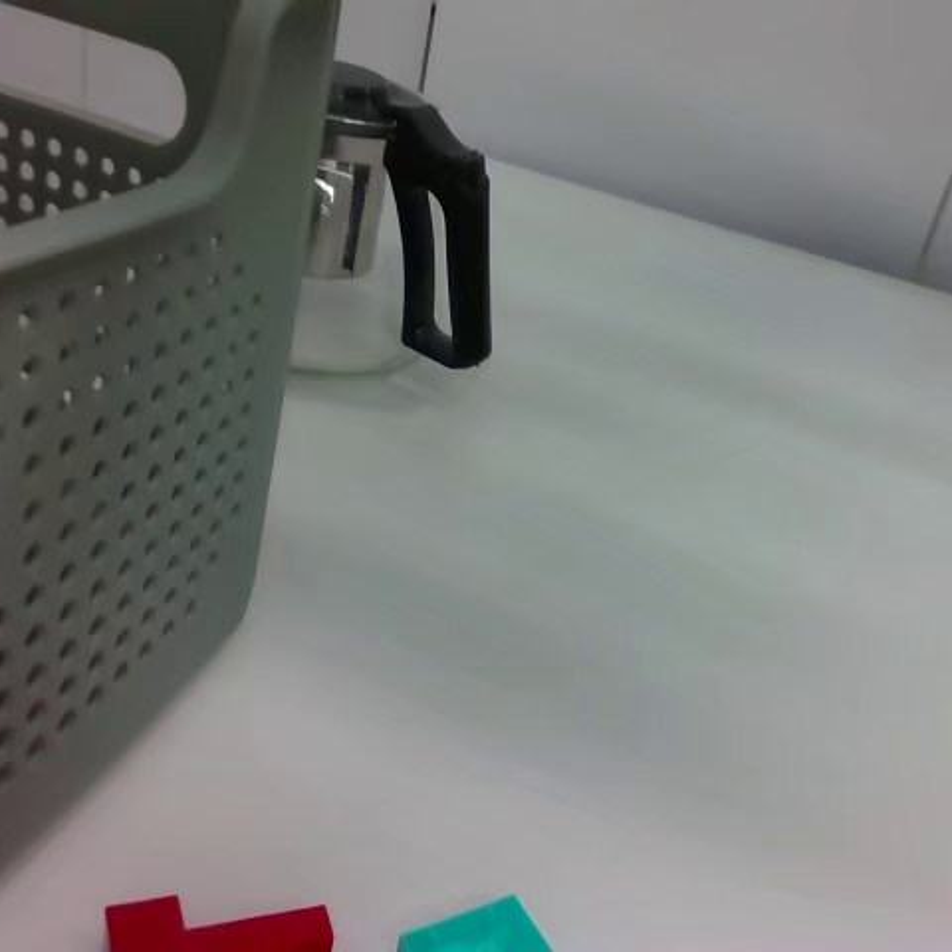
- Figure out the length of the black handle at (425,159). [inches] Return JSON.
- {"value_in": 4.2}
